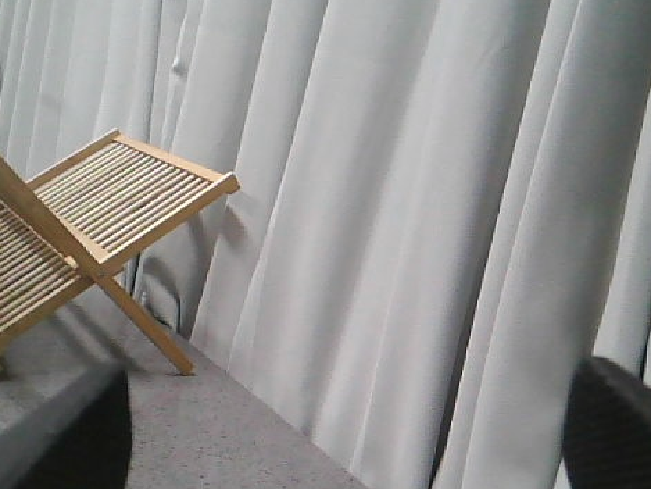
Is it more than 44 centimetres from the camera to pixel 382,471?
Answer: Yes.
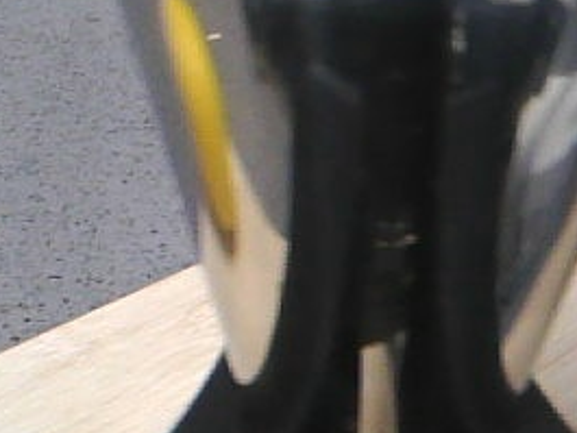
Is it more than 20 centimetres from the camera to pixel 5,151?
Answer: Yes.
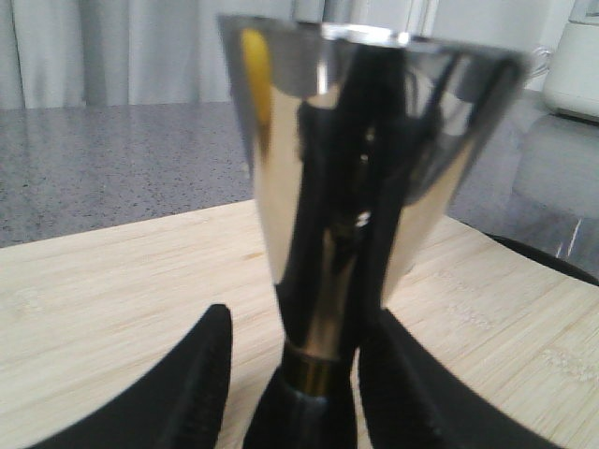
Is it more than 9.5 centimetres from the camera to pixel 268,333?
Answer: Yes.
